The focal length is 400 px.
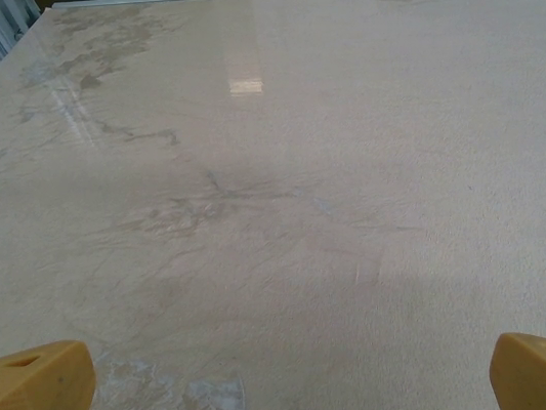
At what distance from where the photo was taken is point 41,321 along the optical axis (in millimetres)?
181

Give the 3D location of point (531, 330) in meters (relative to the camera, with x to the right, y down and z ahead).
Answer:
(0.104, 0.050, 0.156)

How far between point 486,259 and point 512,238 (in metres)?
0.019

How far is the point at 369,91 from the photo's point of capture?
26.6cm

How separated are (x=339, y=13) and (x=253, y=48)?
8.5 centimetres

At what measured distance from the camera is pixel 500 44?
289mm

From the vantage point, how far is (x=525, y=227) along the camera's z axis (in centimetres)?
18.7

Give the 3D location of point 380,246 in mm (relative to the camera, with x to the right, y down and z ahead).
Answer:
(51, 20, 189)

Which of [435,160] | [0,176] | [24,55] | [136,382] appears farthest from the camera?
[24,55]

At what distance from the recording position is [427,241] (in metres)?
0.188

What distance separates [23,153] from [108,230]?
0.323 feet

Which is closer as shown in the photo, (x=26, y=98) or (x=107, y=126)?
(x=107, y=126)

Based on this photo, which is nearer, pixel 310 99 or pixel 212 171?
pixel 212 171

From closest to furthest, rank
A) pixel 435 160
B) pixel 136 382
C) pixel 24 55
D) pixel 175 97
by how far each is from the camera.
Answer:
pixel 136 382 < pixel 435 160 < pixel 175 97 < pixel 24 55

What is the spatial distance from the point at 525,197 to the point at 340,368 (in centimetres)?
13.0

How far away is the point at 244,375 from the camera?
0.157m

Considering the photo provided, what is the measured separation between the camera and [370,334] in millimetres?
162

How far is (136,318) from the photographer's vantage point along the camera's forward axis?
6.97 inches

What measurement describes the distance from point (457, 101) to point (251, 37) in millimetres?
169

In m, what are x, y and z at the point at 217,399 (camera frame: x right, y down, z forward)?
(-0.021, 0.074, 0.152)

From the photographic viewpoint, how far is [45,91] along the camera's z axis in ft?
0.993

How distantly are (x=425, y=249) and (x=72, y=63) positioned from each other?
0.304 m

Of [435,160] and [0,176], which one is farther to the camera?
[0,176]
